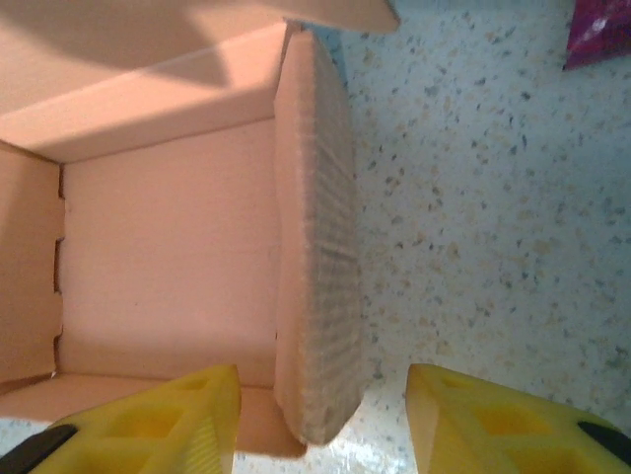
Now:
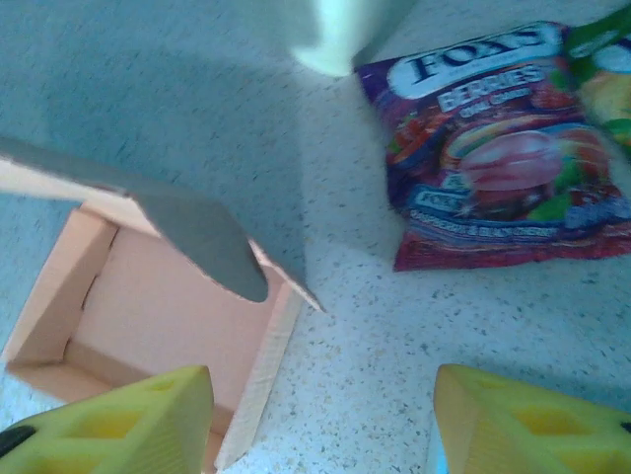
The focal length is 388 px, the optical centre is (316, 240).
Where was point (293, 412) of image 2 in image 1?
[378, 373]
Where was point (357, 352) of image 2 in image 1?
[494, 251]
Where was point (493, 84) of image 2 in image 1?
out of view
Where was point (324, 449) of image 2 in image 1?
hidden
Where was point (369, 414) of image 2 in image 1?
[534, 372]
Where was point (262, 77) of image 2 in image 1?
out of view
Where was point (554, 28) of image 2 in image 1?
out of view
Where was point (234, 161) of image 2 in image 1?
out of view
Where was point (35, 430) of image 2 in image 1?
on the gripper
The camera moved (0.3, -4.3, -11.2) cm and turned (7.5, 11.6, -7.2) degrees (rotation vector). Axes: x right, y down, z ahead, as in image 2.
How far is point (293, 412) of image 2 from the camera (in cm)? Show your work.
In image 1: (378, 373)
Lens distortion: small
Without the rotation = (378, 373) rotated by (-7.5, -11.6, 7.2) degrees = (279, 434)
Disparity in y = 434 - 412 = 22 px
Pixels from centre = 434 - 240 = 194 px
Depth = (focal length * move down - pixels from centre * move ahead) / disparity = (388 * (-4.3) - 194 * (-11.2)) / 22 = (-1668.4 - (-2172.8)) / 22 = 504.4 / 22 = 22.9 cm
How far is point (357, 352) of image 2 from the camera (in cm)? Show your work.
In image 1: (494, 251)
Lens distortion: small
Without the rotation = (494, 251) rotated by (-7.5, -11.6, 7.2) degrees = (402, 316)
Disparity in x = 402 - 357 = 45 px
Pixels from centre = 402 - 316 = 86 px
Depth = (focal length * move right - pixels from centre * move ahead) / disparity = (388 * 0.3 - 86 * (-11.2)) / 45 = (116.4 - (-963.2)) / 45 = 1079.6 / 45 = 24.0 cm
